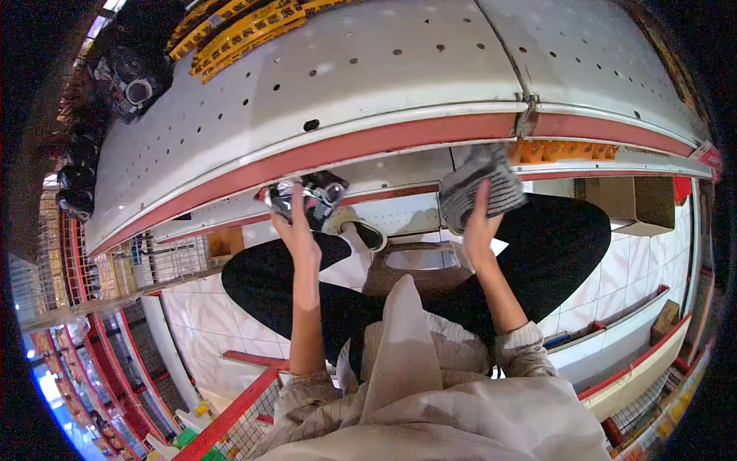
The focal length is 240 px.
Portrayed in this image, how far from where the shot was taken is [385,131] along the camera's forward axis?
0.391 ft

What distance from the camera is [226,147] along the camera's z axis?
12.4 centimetres

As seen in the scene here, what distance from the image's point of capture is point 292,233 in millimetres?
338

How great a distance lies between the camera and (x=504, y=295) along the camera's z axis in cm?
31.2

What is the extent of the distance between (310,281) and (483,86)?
329 millimetres

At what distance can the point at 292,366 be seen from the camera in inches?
13.20

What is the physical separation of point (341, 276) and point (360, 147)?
3.059 feet

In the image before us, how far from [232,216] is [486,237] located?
50.6 cm

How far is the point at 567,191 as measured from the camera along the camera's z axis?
0.62 meters

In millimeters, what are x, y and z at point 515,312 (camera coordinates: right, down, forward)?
(236, 123, 313)

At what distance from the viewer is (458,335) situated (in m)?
0.38

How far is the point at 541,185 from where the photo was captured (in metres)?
0.65

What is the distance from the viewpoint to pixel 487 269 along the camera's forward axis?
31.3 cm

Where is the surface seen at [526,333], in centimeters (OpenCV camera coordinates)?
(26.2, 16.2, 30.1)

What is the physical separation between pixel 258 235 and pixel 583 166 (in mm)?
1083

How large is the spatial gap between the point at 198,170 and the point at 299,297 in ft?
0.86

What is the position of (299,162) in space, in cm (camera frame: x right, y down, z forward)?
(-4.3, -4.6, 13.7)
